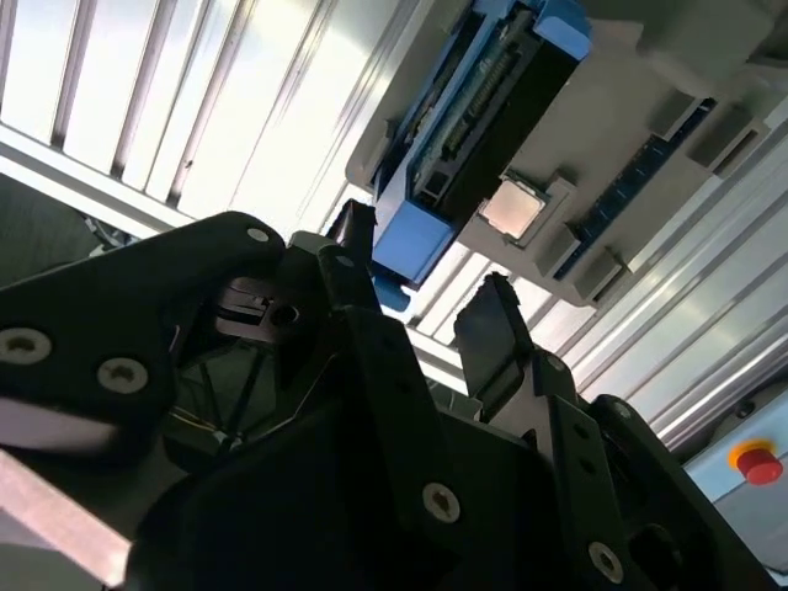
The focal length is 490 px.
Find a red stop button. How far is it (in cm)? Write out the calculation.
Location: (761, 468)
Edge pixels: (745, 476), (773, 456)
Size in pixels = √((773 - 745)² + (476 - 456)²) = 34 px
Actual size ≈ 2.7 cm
Depth = focal length · actual size / size in pixels = 490 · 2.7 / 34 = 38.9 cm
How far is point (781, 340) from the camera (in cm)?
39.1
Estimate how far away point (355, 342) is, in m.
0.09
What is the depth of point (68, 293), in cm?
7.0
